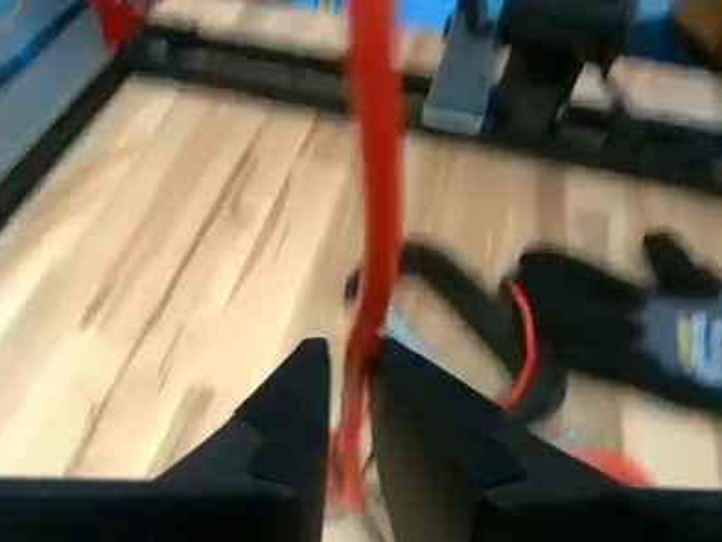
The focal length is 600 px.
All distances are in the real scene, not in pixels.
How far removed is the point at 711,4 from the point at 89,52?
5.817ft

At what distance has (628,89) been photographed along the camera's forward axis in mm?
585

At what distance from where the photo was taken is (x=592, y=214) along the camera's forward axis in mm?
486

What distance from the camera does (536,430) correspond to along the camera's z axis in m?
0.361

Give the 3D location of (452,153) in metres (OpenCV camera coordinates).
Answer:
(0.075, -0.099, 0.515)

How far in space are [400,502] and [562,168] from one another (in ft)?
1.556

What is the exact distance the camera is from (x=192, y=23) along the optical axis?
57.7 centimetres

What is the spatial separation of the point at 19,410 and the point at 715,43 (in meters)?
1.268

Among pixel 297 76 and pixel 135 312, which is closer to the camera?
pixel 135 312

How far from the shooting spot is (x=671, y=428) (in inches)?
14.83

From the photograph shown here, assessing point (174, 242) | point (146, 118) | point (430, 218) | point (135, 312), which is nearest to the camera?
point (135, 312)

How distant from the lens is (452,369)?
15.13 inches

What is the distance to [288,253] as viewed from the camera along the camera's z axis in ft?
1.404

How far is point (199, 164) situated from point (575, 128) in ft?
1.034

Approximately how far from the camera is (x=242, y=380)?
36.1 centimetres

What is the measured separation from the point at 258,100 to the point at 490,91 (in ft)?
0.671

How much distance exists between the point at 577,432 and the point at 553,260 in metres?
0.116

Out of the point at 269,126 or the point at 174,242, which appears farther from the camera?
the point at 269,126

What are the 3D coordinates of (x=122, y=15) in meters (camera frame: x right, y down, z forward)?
(-0.782, -0.839, 1.855)

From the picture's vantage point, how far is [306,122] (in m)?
0.526

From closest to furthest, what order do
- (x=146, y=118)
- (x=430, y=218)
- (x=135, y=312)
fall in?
(x=135, y=312) → (x=430, y=218) → (x=146, y=118)

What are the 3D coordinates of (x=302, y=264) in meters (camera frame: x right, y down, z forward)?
(-0.042, -0.005, 0.423)
